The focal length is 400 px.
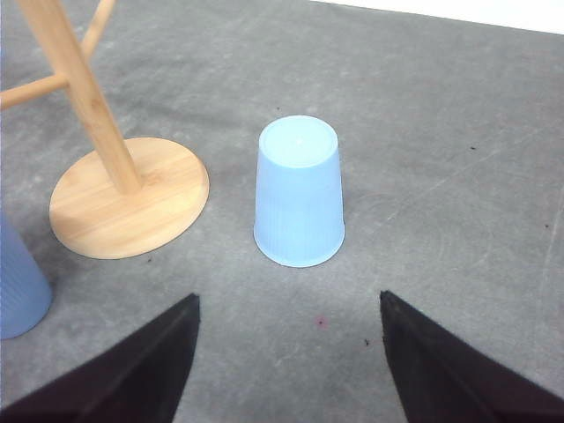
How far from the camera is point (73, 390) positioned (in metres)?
0.073

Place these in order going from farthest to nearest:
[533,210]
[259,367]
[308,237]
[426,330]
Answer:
[533,210]
[308,237]
[259,367]
[426,330]

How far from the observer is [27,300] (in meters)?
0.300

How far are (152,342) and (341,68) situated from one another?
50.7 centimetres

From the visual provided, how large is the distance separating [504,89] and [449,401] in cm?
51.3

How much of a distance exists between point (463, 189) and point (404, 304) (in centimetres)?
31.5

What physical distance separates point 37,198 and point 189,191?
0.157m

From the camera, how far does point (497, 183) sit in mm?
399

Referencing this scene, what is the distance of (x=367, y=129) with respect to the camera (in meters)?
0.457

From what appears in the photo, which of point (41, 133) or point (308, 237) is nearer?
point (308, 237)

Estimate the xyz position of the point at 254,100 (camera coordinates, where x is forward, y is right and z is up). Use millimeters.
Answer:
(498, -44, 138)

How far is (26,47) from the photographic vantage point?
59.5cm

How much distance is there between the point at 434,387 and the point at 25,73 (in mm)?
648

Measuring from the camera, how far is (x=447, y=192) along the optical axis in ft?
1.292

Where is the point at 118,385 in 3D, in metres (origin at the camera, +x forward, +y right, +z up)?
(0.075, -0.032, -0.033)

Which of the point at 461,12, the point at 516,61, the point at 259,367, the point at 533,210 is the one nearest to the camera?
the point at 259,367

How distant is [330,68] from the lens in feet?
1.765

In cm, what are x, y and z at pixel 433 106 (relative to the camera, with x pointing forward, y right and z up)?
(48.0, 17.2, 12.5)

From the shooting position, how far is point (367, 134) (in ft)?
1.480

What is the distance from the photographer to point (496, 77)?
20.24 inches

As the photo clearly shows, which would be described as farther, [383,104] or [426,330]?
[383,104]

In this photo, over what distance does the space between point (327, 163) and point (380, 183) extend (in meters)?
0.141

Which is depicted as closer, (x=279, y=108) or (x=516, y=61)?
(x=279, y=108)
